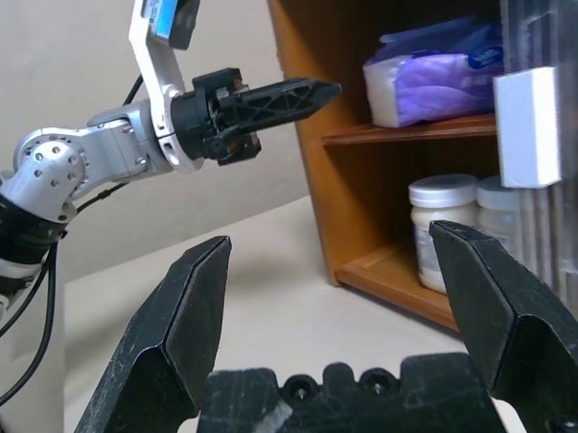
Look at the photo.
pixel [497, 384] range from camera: 7.2 cm
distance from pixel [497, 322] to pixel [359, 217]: 34.4 cm
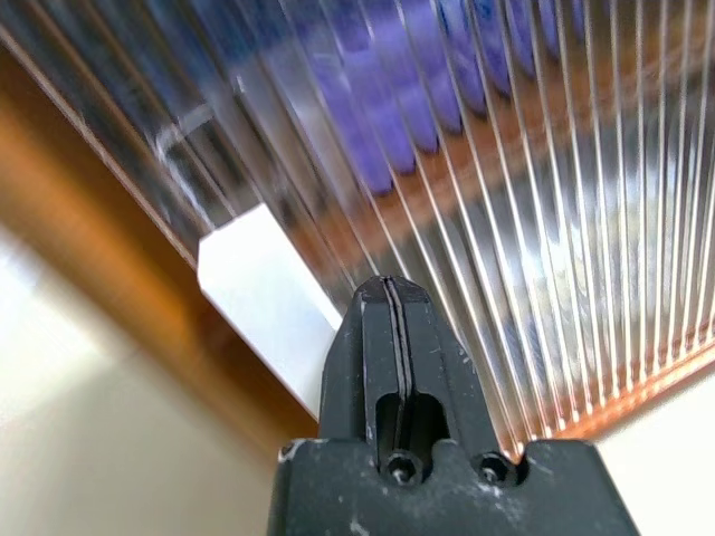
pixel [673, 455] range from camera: 19.0 cm
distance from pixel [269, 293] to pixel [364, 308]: 2.0 cm
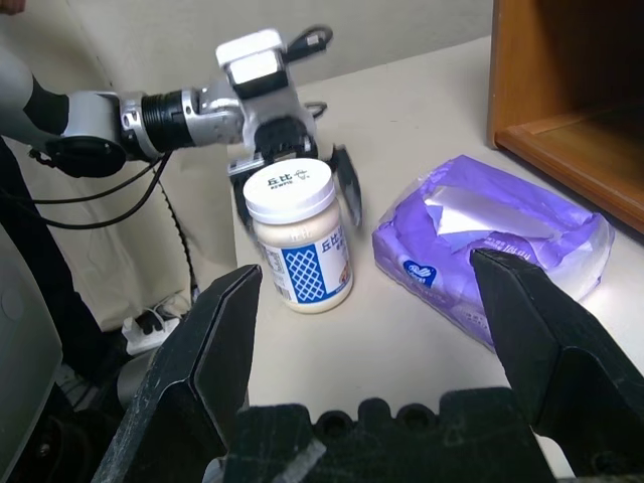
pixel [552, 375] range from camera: 6.9 cm
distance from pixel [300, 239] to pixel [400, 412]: 17.7 cm
